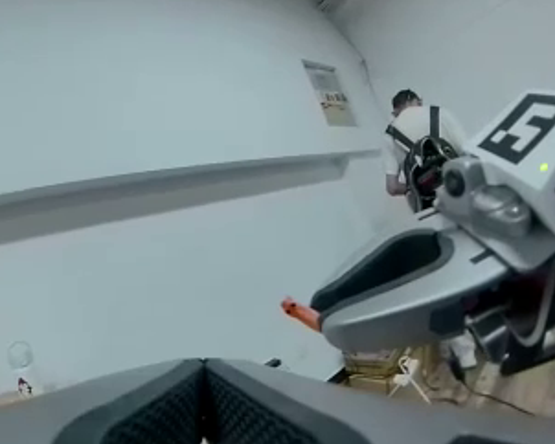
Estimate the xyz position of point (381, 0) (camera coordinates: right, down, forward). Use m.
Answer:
(1.091, -2.030, 2.241)

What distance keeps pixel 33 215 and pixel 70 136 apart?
0.36 m

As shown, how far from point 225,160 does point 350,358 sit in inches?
55.61

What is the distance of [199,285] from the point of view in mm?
1237

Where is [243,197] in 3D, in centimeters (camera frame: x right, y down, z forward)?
(-18.0, -13.5, 149.4)

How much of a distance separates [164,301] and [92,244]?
0.40 meters

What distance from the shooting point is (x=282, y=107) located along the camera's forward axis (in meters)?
1.65

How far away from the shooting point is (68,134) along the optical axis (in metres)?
0.83

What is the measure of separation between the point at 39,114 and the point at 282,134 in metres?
1.24

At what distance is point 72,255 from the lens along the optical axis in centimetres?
89.3

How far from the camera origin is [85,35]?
36.71 inches

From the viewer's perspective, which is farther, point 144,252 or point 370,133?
point 370,133

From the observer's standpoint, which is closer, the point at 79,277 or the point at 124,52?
the point at 79,277

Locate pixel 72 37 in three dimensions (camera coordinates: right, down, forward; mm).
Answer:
(-882, -875, 890)

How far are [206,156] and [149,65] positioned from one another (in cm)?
54.6

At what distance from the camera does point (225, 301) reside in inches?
51.47

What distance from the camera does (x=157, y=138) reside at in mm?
1083

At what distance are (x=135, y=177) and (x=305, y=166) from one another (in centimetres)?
116.3

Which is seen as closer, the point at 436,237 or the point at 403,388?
the point at 436,237

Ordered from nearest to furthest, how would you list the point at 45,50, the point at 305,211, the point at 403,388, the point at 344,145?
the point at 45,50
the point at 403,388
the point at 305,211
the point at 344,145

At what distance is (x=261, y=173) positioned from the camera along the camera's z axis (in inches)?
63.67

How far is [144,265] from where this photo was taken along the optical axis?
108.3 centimetres

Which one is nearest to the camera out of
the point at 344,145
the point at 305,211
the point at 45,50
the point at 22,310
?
the point at 22,310
